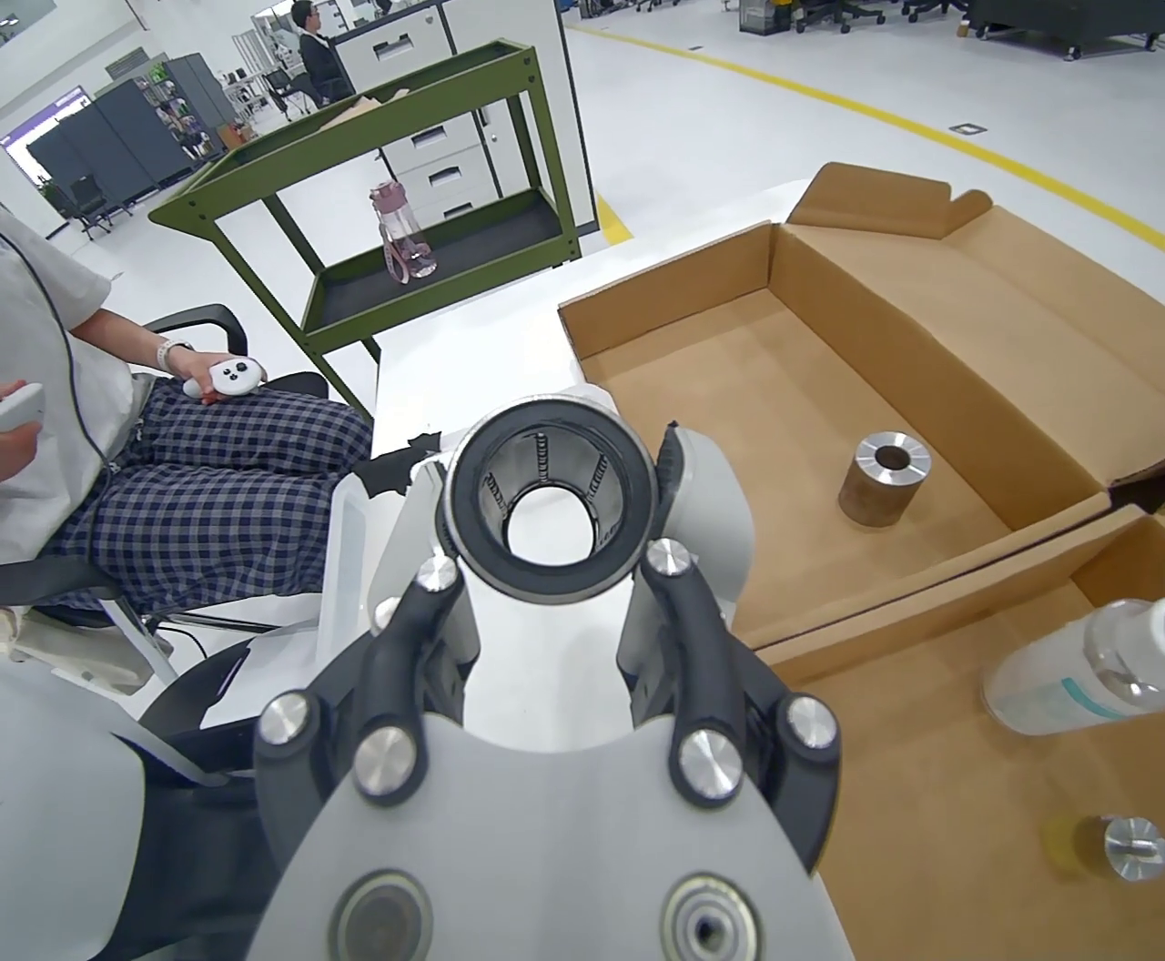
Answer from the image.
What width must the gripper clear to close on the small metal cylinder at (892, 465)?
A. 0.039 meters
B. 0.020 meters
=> A. 0.039 meters
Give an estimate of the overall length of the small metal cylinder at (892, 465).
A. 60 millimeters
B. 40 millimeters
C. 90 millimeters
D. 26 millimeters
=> A. 60 millimeters
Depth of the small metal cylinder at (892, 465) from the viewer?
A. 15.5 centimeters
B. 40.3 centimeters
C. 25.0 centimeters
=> C. 25.0 centimeters
